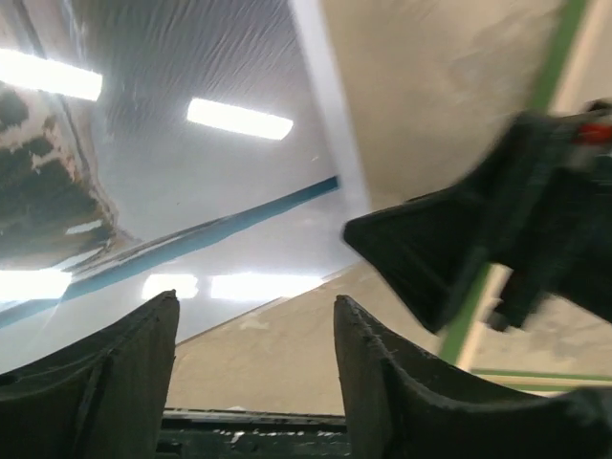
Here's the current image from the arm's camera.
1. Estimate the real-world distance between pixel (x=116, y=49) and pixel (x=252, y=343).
7.7 inches
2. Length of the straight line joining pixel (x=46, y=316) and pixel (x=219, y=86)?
6.3 inches
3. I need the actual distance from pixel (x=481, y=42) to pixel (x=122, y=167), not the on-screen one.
9.6 inches
